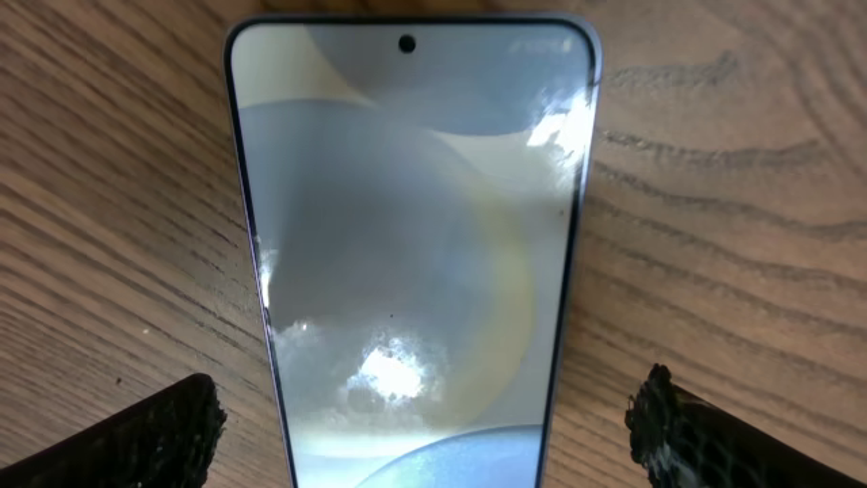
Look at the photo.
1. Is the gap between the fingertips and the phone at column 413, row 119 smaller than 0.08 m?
Yes.
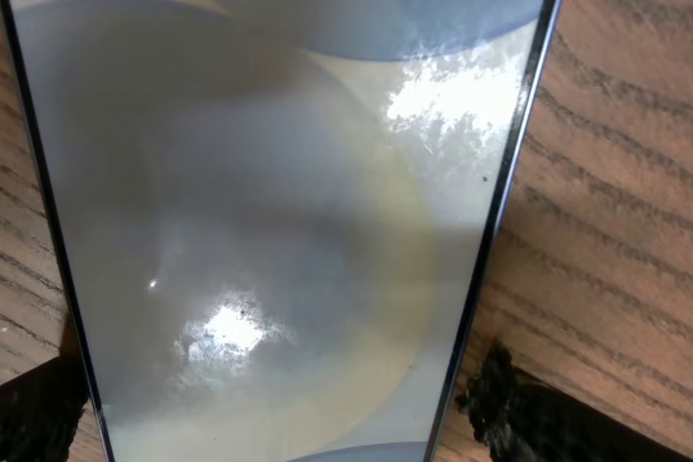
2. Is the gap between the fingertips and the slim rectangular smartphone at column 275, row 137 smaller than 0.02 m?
No.
